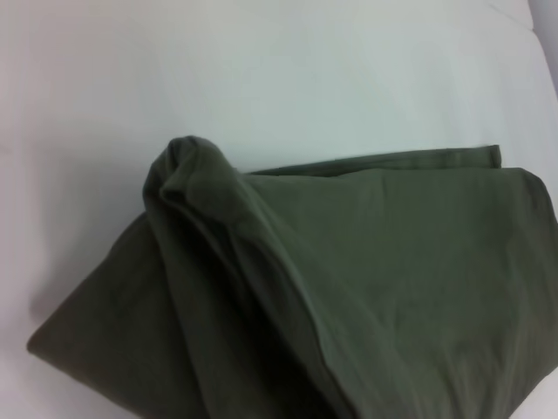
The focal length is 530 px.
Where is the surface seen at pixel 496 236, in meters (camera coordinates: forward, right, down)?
(0.440, 0.183, 0.019)

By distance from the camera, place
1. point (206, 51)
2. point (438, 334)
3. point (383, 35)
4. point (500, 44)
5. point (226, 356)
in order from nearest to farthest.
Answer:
point (226, 356)
point (206, 51)
point (438, 334)
point (383, 35)
point (500, 44)

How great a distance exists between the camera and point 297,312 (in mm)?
257

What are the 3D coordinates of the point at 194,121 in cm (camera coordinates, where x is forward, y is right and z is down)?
(28.3, -4.2, -4.8)

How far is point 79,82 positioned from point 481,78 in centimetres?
49.0

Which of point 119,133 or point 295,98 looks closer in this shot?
point 119,133

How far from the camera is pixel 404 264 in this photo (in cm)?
36.6

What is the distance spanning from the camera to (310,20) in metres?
0.39

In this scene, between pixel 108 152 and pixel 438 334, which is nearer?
pixel 108 152

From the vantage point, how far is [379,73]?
43.8 cm

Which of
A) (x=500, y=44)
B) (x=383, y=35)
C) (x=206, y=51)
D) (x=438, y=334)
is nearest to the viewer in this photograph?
(x=206, y=51)

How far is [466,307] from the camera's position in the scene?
1.276 ft

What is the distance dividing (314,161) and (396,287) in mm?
99

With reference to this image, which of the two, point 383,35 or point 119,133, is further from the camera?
point 383,35

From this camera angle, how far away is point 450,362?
1.159ft

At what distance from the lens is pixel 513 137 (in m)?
0.62

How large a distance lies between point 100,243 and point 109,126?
0.06 m

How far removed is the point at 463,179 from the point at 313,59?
0.582 feet

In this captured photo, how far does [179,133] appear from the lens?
0.900 ft

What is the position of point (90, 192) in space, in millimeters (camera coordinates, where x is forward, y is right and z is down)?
(233, -80, -9)

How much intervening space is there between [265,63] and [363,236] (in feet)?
0.42

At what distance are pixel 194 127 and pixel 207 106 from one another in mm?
17

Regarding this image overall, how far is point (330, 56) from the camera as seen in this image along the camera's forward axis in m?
0.39
